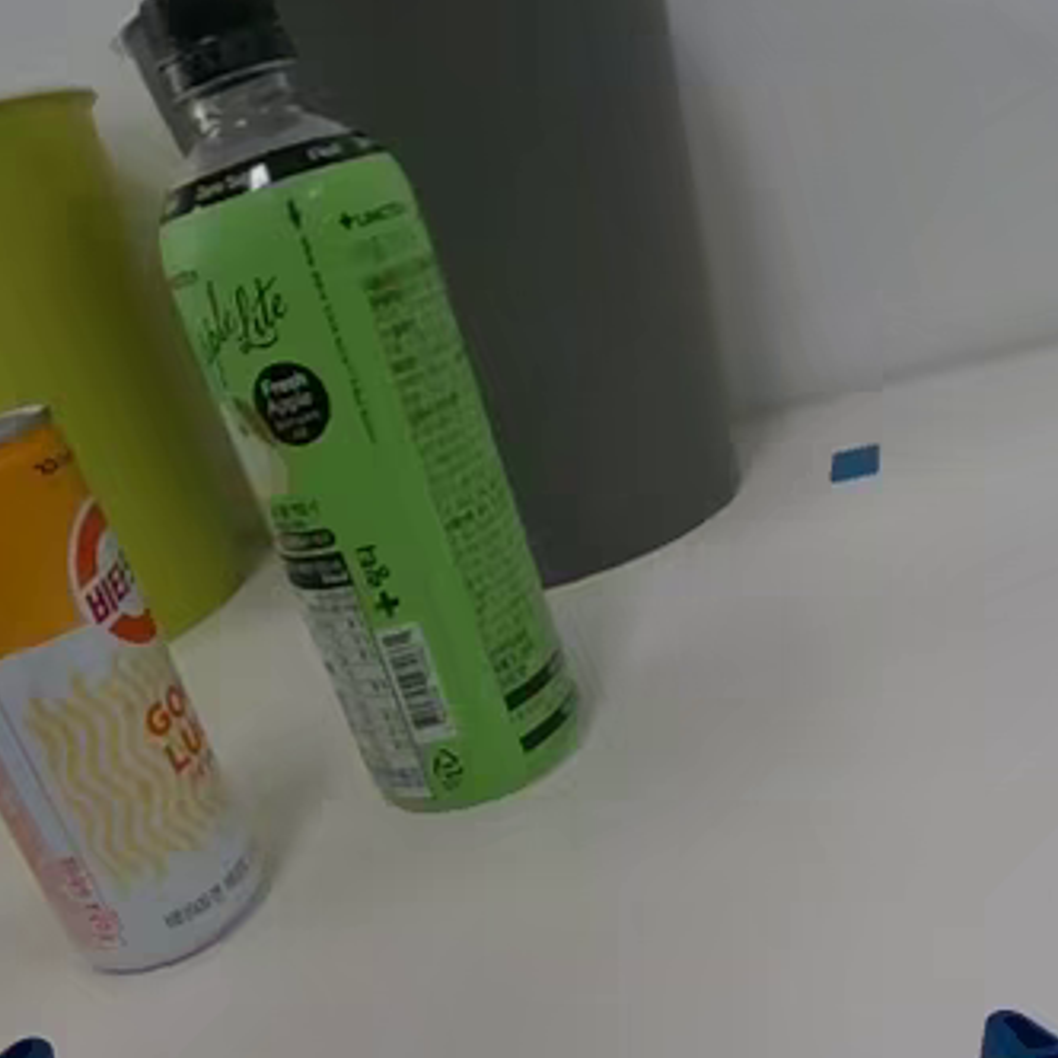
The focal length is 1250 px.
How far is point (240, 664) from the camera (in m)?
0.512
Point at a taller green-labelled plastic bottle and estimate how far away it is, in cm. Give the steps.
Location: (317, 297)
Edge pixels: (230, 426), (463, 348)
Apparent size = √((463 − 230)² + (426 − 348)²) = 246 px
Physical size ≈ 6.1 cm
Depth = focal length × physical size / apparent size = 1250 × 6.1 / 246 = 31.0 cm
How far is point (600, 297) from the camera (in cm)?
43.8
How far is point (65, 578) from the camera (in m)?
0.279
